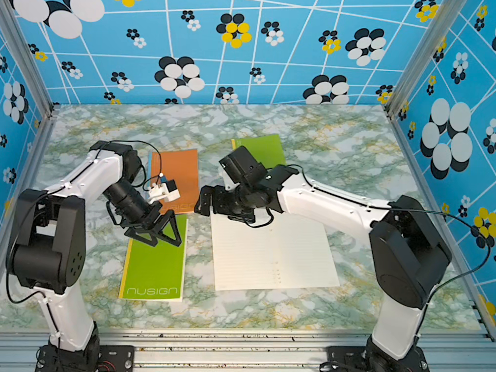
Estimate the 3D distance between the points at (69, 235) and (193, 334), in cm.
48.1
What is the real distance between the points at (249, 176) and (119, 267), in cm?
42.1
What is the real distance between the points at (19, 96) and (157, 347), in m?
0.81
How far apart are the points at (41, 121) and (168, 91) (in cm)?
45.3
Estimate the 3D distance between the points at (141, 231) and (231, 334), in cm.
32.2
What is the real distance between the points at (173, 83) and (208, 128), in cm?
19.2
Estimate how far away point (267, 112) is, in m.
1.22
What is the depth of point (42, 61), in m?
1.13
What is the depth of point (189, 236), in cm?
94.0
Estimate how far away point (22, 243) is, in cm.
49.7
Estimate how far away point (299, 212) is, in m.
0.65
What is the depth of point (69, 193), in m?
0.53
